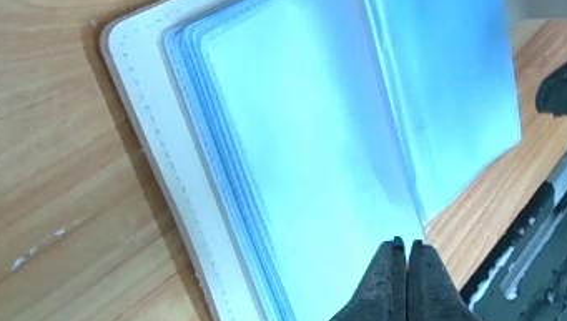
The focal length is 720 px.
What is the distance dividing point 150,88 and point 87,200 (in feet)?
0.088

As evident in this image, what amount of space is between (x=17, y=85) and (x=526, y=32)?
0.215 meters

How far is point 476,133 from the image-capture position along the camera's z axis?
25.6 centimetres

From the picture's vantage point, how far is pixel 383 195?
0.220 metres

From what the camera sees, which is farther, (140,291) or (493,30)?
(493,30)

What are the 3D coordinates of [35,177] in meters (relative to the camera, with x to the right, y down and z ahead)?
(-0.047, 0.003, 0.151)

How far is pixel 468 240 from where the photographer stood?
0.278 metres

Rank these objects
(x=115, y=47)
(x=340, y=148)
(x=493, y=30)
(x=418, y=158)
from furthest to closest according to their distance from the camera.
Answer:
(x=493, y=30) → (x=418, y=158) → (x=340, y=148) → (x=115, y=47)

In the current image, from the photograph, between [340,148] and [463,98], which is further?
[463,98]

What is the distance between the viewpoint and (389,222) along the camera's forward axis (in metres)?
0.224

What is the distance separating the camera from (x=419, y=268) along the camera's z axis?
12.2 cm

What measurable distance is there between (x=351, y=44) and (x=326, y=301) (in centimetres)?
7.3

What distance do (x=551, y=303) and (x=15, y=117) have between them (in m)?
0.280

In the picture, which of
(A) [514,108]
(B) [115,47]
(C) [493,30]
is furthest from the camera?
(A) [514,108]

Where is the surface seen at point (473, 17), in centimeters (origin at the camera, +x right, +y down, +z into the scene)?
(6.6, -5.0, 24.5)

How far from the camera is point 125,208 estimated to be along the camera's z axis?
16.6cm

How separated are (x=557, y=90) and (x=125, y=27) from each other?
12.5cm

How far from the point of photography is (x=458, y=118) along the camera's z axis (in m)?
0.246

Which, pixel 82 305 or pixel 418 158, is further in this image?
pixel 418 158

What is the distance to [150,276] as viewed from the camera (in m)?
0.172

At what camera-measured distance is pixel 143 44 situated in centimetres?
16.0

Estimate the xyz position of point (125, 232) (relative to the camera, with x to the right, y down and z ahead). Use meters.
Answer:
(-0.034, 0.016, 0.166)

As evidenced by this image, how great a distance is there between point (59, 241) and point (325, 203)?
2.86 inches
